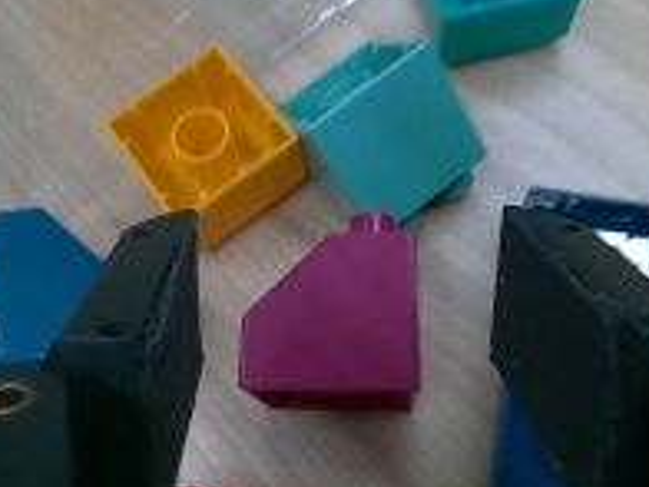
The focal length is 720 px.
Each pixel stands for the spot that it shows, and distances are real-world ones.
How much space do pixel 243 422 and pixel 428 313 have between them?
0.152ft

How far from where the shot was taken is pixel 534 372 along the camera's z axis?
92 millimetres

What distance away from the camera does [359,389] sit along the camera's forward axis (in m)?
0.123

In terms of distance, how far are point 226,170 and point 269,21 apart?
54 millimetres

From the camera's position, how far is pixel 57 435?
6.1cm

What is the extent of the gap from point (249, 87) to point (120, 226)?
0.158 feet

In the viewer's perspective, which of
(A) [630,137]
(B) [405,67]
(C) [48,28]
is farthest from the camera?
(C) [48,28]

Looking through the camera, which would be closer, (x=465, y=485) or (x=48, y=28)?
(x=465, y=485)

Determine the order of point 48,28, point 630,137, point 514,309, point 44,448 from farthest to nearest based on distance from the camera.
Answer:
point 48,28 > point 630,137 > point 514,309 > point 44,448

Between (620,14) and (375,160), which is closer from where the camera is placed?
(375,160)

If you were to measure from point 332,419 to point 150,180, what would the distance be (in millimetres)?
64

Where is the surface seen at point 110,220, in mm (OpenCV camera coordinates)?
(-52, -6, 173)

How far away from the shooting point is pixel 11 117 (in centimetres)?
18.5

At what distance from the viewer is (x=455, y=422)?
0.151 meters

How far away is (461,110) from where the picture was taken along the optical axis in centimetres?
15.1

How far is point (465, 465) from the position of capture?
149 mm

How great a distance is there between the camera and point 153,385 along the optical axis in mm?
74

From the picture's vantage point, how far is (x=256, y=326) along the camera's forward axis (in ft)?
0.420

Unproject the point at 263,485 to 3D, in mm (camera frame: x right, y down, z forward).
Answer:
(-13, 50, 150)

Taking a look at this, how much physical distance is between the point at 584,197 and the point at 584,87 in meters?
0.038

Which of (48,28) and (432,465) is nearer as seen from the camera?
(432,465)

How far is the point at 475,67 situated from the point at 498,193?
3.4cm

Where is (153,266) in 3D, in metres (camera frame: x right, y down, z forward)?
(-0.020, 0.003, 0.085)
